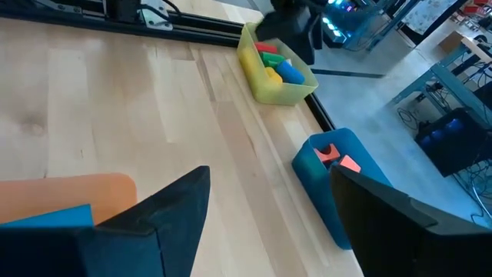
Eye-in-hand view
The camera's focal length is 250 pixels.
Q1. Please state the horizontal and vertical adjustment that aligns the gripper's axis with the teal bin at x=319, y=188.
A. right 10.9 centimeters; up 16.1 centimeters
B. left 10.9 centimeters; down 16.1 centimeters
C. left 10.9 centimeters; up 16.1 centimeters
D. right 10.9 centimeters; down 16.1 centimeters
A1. D

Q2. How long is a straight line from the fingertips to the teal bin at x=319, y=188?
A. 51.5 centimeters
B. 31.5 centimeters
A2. B

